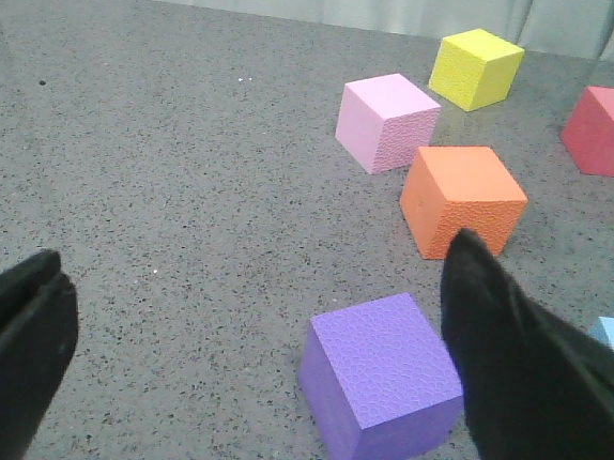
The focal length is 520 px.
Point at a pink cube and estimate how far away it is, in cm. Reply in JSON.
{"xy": [387, 117], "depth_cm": 42.9}
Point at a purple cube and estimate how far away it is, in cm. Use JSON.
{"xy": [378, 377], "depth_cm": 25.0}
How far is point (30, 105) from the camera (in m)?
0.506
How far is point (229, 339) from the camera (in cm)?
32.6
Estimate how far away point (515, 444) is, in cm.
8.0
